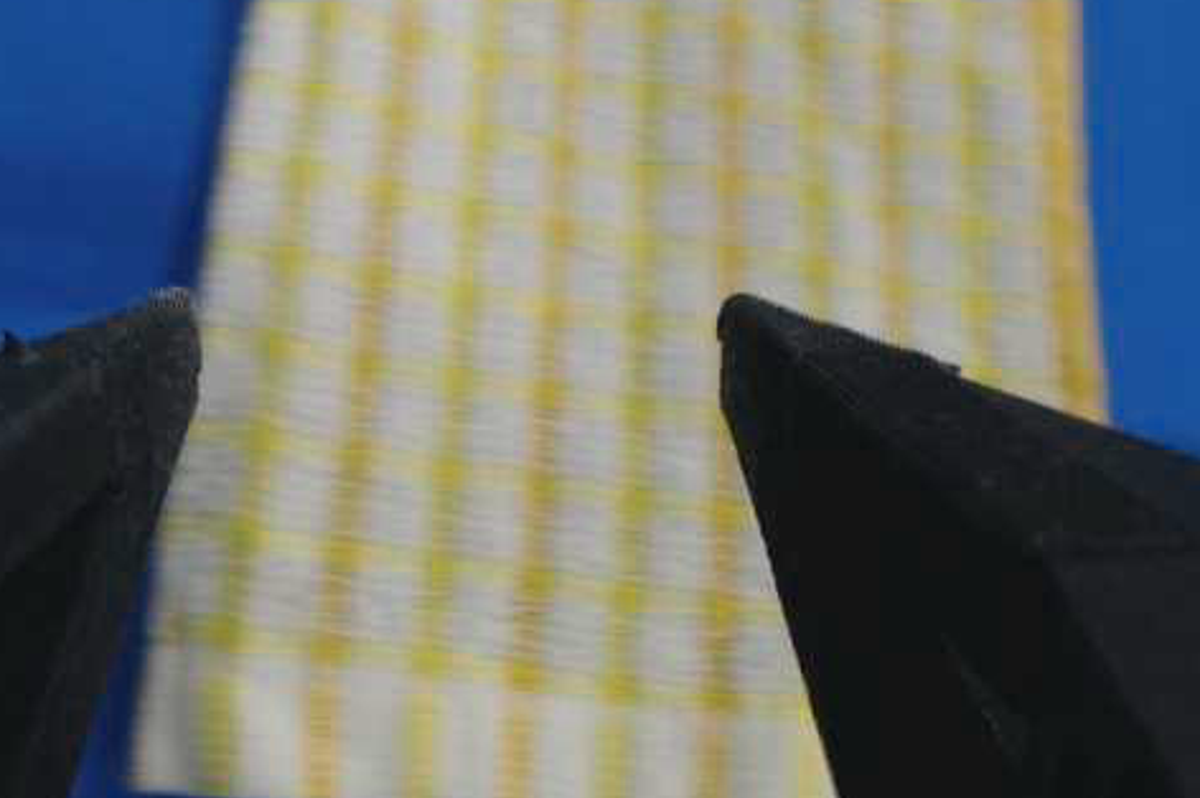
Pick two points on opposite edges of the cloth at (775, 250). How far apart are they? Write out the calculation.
Actual size ≈ 13.7 cm
Edge pixels: (209, 250), (1086, 250)
Size in the image = 1086 - 209 = 877 px
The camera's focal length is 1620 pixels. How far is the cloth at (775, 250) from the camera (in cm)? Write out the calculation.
Depth = focal length · actual size / size in the image = 1620 · 13.7 / 877 = 25.3 cm
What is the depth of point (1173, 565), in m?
0.085
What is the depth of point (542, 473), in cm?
23.1
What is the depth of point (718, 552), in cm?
23.0
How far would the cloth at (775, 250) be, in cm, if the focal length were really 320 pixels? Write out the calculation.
Depth = focal length · actual size / size in the image = 320 · 13.7 / 877 = 5.0 cm
